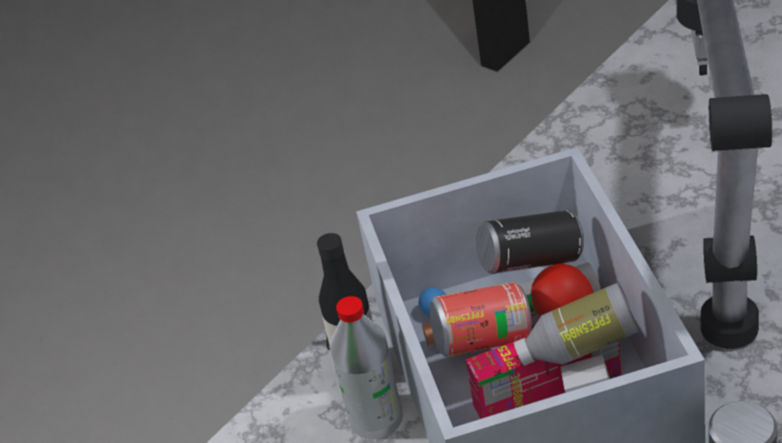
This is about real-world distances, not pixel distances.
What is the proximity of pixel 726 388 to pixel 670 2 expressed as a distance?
0.828 meters

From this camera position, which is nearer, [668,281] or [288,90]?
[668,281]

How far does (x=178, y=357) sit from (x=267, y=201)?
464mm

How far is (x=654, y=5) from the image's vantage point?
11.681 feet

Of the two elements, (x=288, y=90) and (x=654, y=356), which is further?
(x=288, y=90)

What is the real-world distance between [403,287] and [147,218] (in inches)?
54.54

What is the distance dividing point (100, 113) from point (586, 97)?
1.634 metres

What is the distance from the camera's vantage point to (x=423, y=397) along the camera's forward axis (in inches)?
67.49

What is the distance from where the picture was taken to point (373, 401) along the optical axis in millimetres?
1797

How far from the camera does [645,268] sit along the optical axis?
175.3 cm

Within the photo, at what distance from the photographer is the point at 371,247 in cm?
184.9

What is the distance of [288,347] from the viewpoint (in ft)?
9.537

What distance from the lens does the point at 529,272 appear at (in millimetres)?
2013

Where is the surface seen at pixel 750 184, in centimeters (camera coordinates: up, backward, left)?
(4.1, -161.8, -39.1)

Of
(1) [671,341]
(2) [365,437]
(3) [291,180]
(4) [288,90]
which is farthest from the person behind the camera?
(4) [288,90]

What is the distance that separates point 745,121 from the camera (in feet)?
4.971

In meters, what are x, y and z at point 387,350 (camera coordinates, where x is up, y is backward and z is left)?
(-0.154, -1.778, 0.004)
